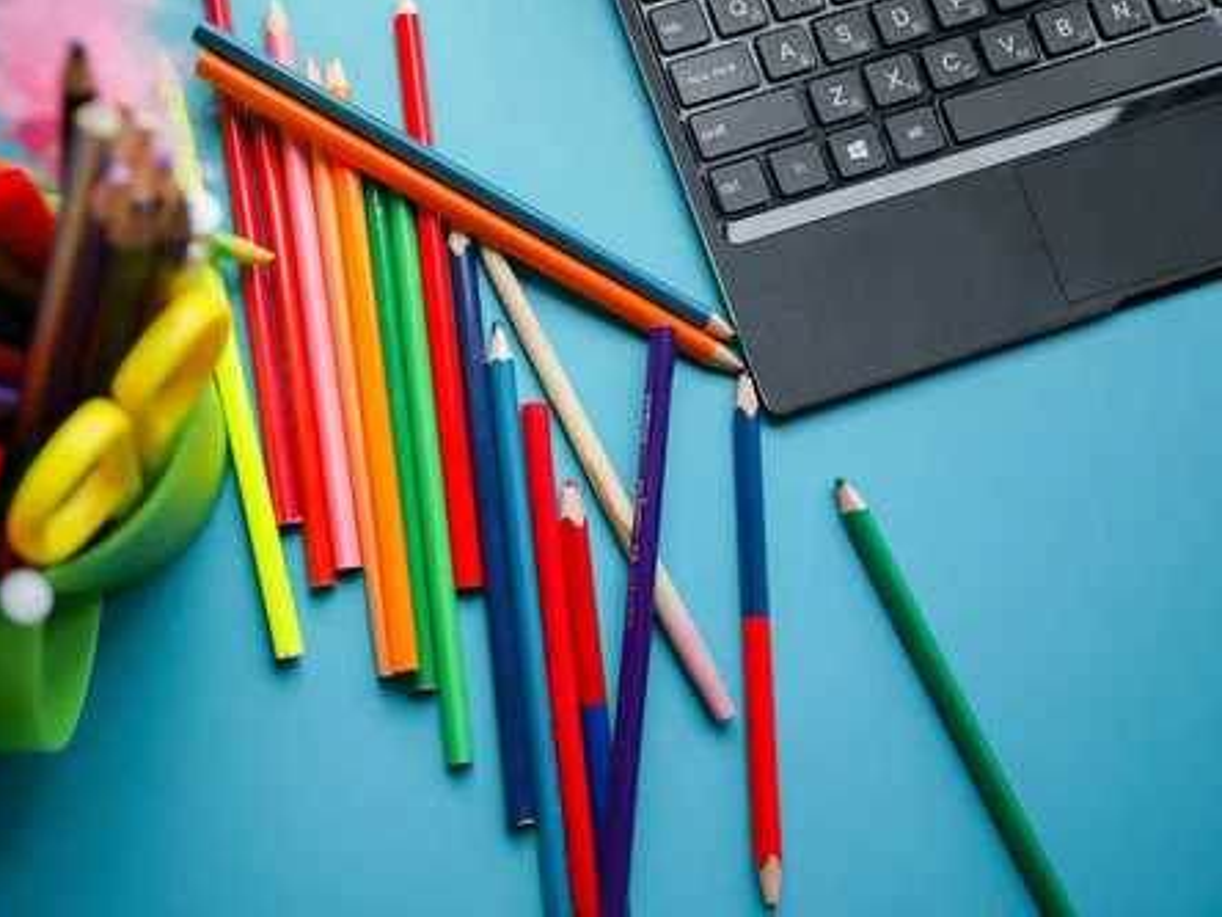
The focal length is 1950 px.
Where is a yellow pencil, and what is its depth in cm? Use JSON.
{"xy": [240, 417], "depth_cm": 56.5}
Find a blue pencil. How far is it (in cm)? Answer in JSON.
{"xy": [494, 541], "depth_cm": 55.7}
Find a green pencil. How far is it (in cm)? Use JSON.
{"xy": [427, 483], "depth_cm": 56.0}
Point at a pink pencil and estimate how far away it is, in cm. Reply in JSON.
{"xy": [315, 315], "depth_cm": 56.9}
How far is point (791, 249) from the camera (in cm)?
58.4
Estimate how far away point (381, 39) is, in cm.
61.0
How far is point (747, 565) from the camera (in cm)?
56.2
